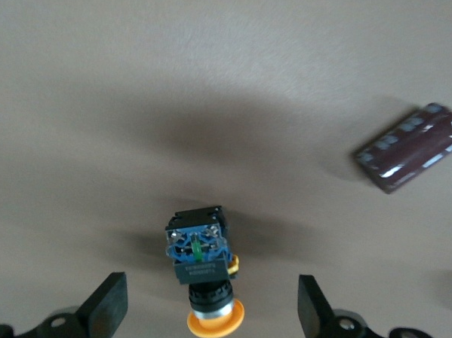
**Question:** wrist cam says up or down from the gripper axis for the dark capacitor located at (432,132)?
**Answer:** up

